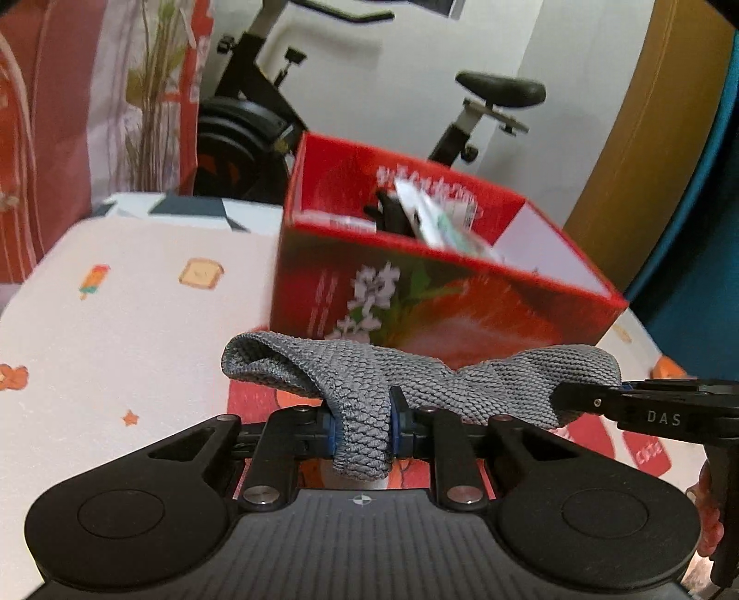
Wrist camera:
depth of the point at (337, 249) ... 19.2 cm
depth of the point at (529, 310) ... 23.9 cm
depth of the point at (499, 304) ... 23.1 cm
